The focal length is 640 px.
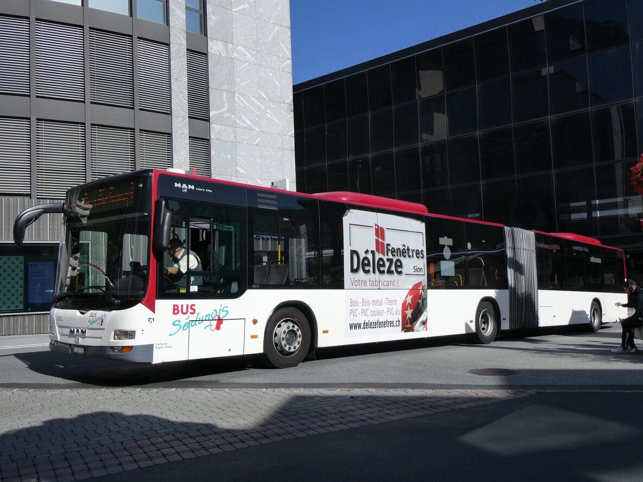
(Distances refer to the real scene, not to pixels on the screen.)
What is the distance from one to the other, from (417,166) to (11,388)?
25.0 meters

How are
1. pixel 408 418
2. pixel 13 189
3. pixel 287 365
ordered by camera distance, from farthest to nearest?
pixel 13 189
pixel 287 365
pixel 408 418

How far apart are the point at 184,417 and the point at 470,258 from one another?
1017cm

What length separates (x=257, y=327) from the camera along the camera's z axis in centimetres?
1020

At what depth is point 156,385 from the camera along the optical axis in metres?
9.33

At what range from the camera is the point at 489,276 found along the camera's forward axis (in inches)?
639

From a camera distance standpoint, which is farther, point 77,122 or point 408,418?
point 77,122

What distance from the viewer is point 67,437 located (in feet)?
19.8

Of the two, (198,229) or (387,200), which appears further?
(387,200)

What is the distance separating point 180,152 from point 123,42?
164 inches

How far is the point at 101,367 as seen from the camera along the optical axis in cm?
1168

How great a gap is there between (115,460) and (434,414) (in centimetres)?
337

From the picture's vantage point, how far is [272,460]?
17.2ft

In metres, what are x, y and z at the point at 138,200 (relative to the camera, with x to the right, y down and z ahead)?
(-2.57, -0.57, 9.01)

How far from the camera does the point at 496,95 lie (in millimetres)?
28859

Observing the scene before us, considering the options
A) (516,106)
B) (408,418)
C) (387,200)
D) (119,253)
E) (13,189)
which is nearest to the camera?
(408,418)

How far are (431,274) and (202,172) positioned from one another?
12.0 meters

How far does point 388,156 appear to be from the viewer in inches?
1296

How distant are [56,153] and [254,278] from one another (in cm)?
1356

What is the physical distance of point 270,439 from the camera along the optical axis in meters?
5.92

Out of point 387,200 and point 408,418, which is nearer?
point 408,418

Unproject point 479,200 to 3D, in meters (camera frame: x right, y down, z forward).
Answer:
(7.26, -1.86, 29.56)

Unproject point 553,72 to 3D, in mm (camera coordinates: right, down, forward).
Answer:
(9836, -7160, 27281)
